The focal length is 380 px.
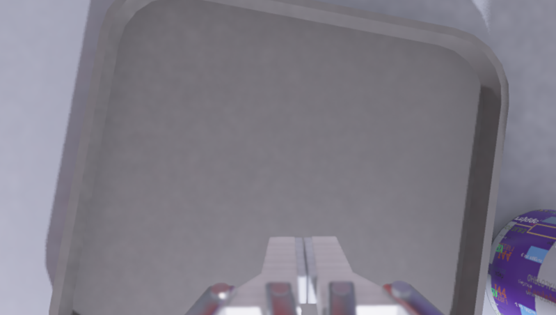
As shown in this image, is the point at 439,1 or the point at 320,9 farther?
the point at 439,1

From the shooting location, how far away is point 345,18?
0.652ft

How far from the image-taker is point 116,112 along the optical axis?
0.649 feet

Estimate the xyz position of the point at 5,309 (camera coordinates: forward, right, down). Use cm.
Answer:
(19.4, -13.9, 7.8)

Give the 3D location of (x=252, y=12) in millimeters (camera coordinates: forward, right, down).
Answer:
(206, -14, -79)

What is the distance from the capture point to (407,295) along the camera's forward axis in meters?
0.093

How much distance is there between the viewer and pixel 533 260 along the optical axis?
0.182m

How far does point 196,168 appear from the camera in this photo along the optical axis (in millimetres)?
201

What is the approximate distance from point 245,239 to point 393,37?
0.454 ft

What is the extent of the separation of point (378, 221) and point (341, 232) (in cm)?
2.2

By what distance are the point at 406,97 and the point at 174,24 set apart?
13.4 centimetres

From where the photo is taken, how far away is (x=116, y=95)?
198mm

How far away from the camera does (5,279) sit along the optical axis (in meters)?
0.194

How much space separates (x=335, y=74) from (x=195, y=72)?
76mm

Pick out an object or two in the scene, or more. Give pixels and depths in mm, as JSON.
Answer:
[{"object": "tray", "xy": [278, 151], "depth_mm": 205}]

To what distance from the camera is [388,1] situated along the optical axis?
8.51 inches
